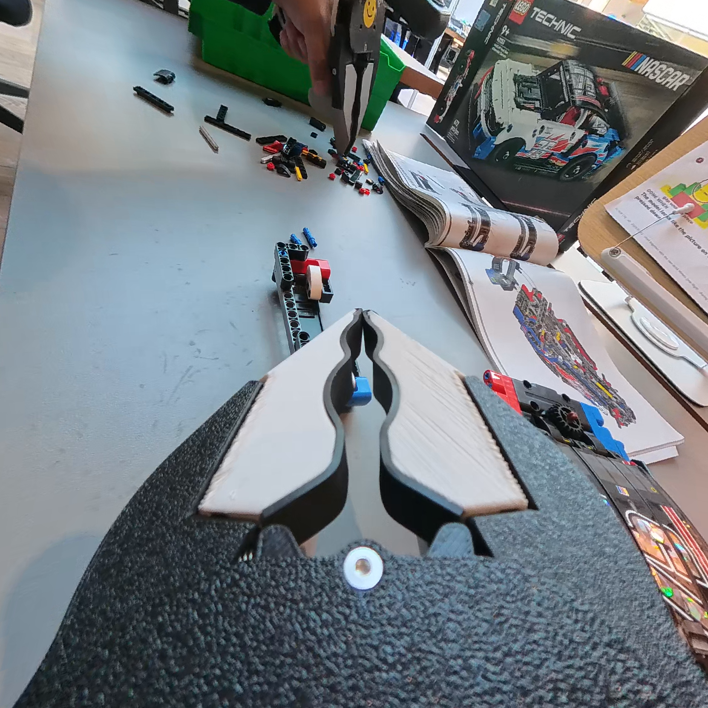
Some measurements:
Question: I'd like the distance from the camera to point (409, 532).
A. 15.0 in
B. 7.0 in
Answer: B.

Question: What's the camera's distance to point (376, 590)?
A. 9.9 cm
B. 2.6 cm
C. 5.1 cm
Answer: C.

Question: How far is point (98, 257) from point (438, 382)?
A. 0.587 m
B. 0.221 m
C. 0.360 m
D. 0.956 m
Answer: B.

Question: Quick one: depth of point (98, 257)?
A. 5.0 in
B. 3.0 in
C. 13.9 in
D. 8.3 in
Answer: D.

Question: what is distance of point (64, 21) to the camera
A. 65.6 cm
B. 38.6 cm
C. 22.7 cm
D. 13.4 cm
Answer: B.

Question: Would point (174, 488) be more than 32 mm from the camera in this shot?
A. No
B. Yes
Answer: B.

